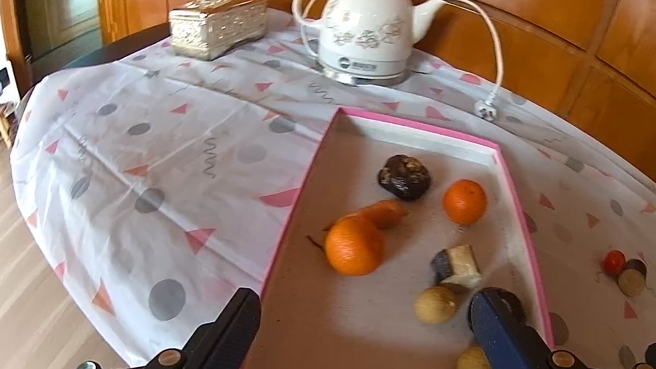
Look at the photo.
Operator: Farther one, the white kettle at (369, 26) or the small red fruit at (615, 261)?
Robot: It would be the white kettle.
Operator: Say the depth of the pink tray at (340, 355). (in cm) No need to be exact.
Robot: I'd say 18 cm.
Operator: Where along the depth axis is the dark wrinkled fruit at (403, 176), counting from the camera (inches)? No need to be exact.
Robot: Roughly 11 in from the viewpoint.
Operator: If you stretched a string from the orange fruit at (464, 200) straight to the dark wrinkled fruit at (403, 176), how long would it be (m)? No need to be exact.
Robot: The distance is about 0.06 m.
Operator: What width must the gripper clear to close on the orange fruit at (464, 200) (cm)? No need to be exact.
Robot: Around 4 cm across.
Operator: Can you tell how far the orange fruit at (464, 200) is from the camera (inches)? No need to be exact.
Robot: About 10 in from the camera.
